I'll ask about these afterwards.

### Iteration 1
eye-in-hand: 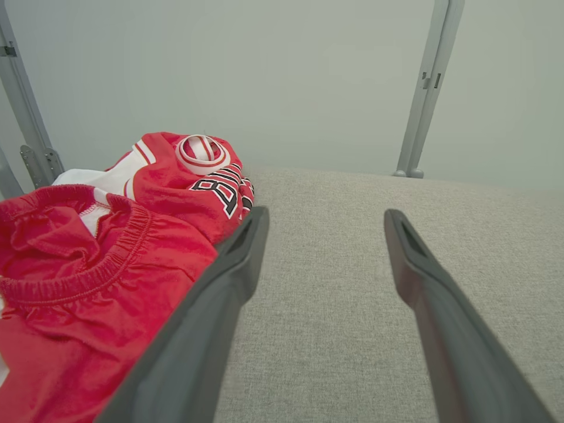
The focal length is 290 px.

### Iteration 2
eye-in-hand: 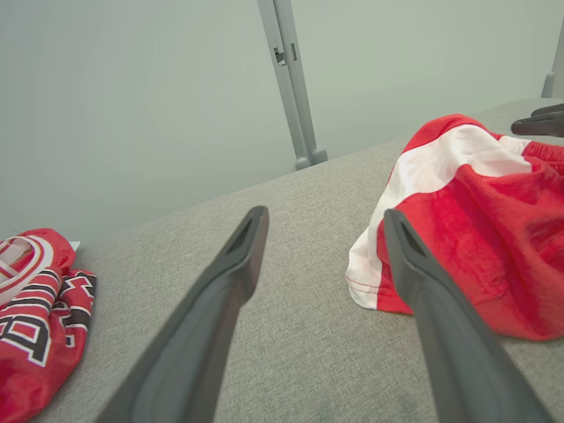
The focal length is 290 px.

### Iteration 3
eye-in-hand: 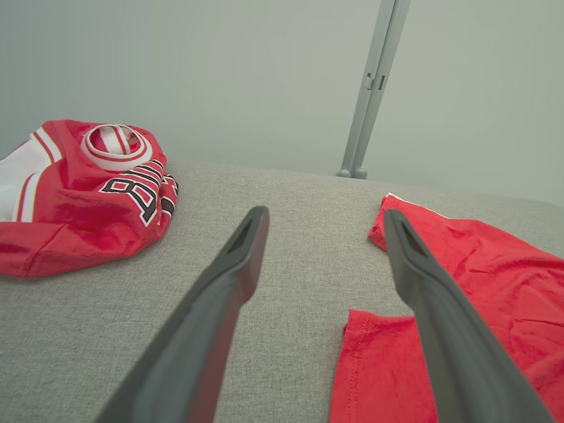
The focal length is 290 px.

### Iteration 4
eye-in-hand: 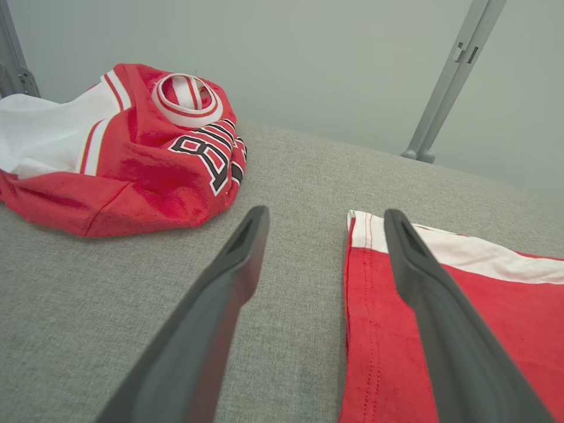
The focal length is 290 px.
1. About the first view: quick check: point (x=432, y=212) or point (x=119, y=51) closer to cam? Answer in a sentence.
It's point (x=432, y=212).
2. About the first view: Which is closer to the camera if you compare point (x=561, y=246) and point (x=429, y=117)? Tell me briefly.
Looks like point (x=561, y=246).
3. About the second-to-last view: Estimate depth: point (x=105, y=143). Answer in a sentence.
It's about 31.2 centimetres away.
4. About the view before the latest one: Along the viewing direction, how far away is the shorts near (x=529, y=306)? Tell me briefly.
Maybe 24.2 centimetres.
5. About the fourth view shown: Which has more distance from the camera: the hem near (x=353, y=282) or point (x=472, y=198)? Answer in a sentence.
My answer is point (x=472, y=198).
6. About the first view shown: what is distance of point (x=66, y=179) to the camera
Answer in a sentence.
I'd estimate 30.6 centimetres.
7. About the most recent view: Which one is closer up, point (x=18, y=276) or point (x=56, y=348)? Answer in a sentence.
Point (x=56, y=348) is the nearer one.
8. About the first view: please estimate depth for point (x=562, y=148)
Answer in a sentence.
It's roughly 67.3 centimetres from the lens.
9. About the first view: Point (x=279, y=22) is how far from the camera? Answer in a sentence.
I'd estimate 59.1 centimetres.
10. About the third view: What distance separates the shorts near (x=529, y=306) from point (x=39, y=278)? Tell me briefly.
About 42.1 centimetres, straight-line.
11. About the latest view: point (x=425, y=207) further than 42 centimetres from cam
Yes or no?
No
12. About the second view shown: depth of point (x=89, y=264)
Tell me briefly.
Roughly 34.3 centimetres.
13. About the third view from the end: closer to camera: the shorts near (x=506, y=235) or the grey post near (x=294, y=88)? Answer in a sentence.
The shorts are closest.
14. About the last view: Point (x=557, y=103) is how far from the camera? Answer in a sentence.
It's roughly 55.3 centimetres from the lens.
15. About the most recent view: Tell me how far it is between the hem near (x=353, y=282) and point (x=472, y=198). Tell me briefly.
Around 22.9 centimetres.
